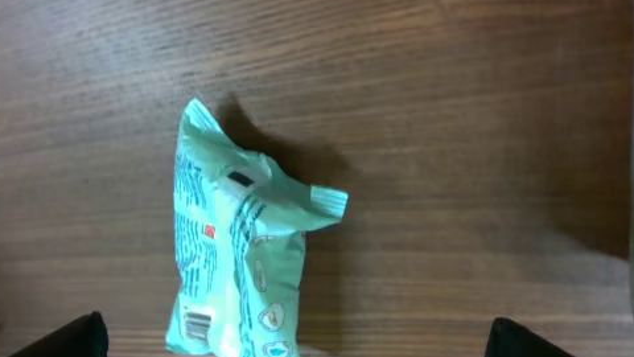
<question>How far off is point x=378, y=299 from whoever took this picture?
A. 3.9 inches
B. 5.6 inches
C. 11.5 inches
D. 8.0 inches</question>
<answer>D.</answer>
<question>What is the distance between point x=432, y=180 and point x=15, y=226, measured point to point?
A. 15.9 inches
B. 9.4 inches</question>
<answer>B.</answer>
<question>Which sits in front relative to the camera, point x=15, y=226 or point x=271, y=50?
A. point x=15, y=226
B. point x=271, y=50</question>
<answer>B.</answer>
<question>depth of point x=527, y=218
A. 7.0 inches
B. 11.3 inches
C. 18.1 inches</question>
<answer>A.</answer>
